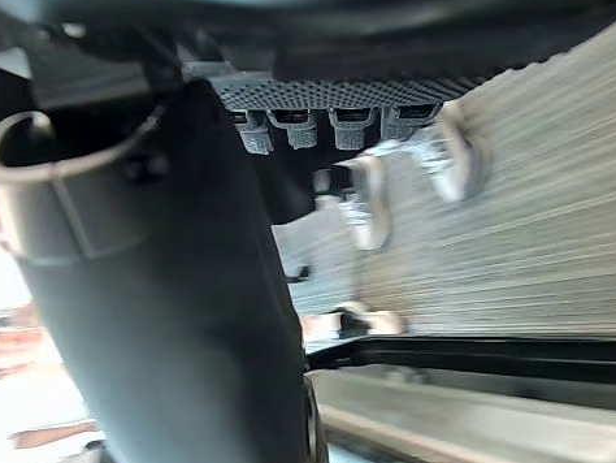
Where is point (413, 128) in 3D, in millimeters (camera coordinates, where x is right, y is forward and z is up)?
(30, 111, 30)

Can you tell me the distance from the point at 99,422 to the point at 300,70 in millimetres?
72

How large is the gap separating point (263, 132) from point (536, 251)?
0.76m

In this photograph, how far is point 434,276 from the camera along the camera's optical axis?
0.97 meters

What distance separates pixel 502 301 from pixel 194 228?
0.87 meters

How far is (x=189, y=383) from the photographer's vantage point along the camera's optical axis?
0.07m

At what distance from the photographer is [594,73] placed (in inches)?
23.76

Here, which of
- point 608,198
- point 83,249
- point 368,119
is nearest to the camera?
point 83,249

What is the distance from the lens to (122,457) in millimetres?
73

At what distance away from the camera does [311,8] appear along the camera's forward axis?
48 mm

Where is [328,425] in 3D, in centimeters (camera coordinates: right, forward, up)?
(1.2, 23.2, -11.2)

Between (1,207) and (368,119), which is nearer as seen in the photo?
(1,207)

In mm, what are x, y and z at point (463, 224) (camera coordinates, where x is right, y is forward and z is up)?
(348, 868, 17)

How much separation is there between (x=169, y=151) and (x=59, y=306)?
0.03m

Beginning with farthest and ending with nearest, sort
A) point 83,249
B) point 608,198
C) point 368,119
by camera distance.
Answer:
point 608,198 → point 368,119 → point 83,249

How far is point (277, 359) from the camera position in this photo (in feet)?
0.23

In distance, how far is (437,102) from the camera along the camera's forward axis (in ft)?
0.27

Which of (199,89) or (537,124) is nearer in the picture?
(199,89)

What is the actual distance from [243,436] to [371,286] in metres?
1.18

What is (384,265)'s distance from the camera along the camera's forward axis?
1.15m

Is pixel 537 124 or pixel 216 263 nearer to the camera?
pixel 216 263

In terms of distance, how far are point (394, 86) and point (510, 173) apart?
0.79 meters

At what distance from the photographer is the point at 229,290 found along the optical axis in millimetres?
63
